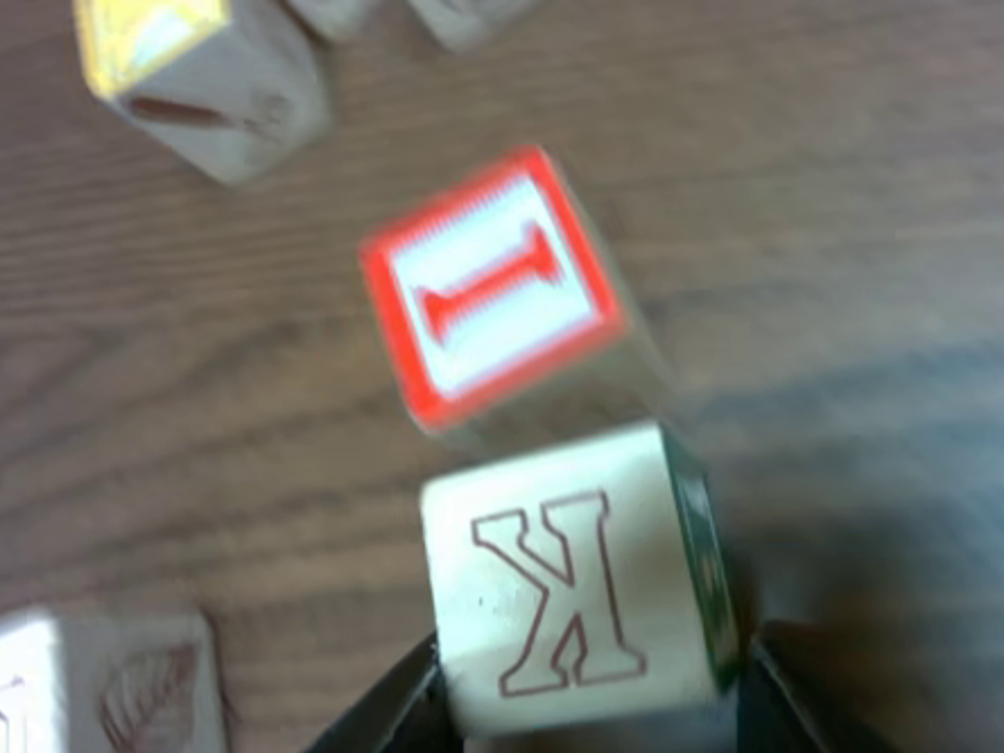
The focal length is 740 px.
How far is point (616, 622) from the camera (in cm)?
7.7
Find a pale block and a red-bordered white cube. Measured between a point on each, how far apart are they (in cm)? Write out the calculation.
Pale block: pixel (202, 66), depth ≈ 13.1 cm
Red-bordered white cube: pixel (503, 306), depth ≈ 9.2 cm
Gap across the image ≈ 7.7 cm
Depth gap = 13.1 − 9.2 = 3.9 cm
Distance = √(gap across the image² + depth gap²) = √(7.7² + 3.9²) = 8.6 cm
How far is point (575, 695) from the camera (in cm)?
7.7
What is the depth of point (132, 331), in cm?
15.6
